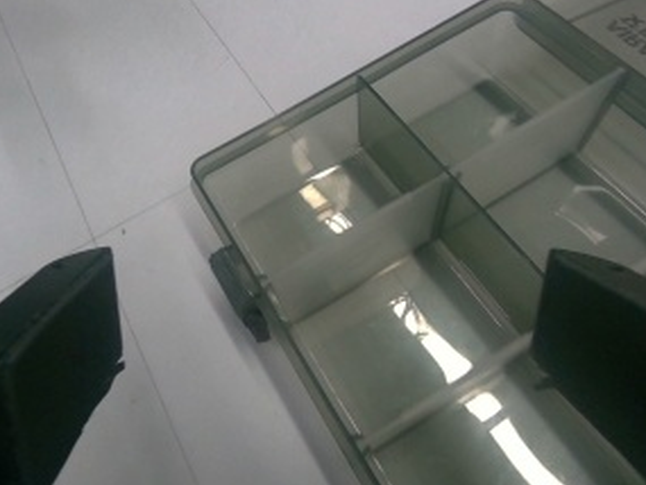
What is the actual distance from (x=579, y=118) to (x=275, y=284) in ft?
0.365

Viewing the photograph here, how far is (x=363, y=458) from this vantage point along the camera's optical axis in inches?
4.47

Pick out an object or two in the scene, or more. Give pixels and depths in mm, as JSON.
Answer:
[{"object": "dark latch", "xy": [236, 288], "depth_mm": 145}]

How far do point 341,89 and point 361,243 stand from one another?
0.054m

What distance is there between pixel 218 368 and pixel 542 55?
18.2 centimetres

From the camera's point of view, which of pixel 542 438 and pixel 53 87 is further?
pixel 53 87

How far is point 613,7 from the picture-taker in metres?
0.205

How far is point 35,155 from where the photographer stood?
218mm

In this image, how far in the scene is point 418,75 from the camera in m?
0.185

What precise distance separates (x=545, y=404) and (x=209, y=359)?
0.108 m

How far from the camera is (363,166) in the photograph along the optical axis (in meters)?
0.196

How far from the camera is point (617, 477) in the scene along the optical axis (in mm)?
145

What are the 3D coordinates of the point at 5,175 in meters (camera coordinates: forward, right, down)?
(0.214, -0.146, -0.031)

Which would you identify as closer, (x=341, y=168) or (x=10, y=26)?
(x=341, y=168)

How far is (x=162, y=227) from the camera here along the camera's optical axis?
0.640 feet

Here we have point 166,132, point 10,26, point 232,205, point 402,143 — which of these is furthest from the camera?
point 10,26

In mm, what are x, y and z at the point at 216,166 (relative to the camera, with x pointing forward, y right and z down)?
(158, -35, -25)

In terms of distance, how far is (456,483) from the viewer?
0.481 ft
